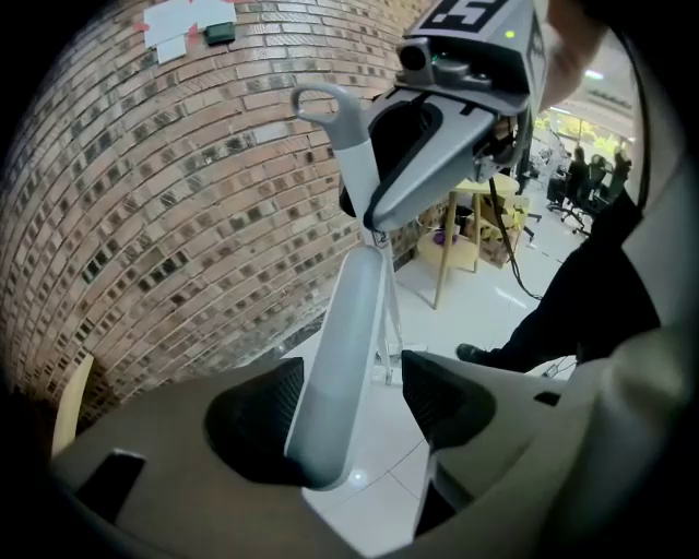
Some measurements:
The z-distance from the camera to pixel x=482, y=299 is 89.9 cm.
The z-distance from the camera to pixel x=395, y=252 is 116.0 cm.
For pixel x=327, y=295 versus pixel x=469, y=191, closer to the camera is pixel x=469, y=191.
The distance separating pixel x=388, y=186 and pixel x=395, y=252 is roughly 112.8 cm.
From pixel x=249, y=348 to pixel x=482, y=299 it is 140.6 cm.
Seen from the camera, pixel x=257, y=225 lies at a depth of 53.5 cm.
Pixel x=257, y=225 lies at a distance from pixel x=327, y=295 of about 52.5 cm.
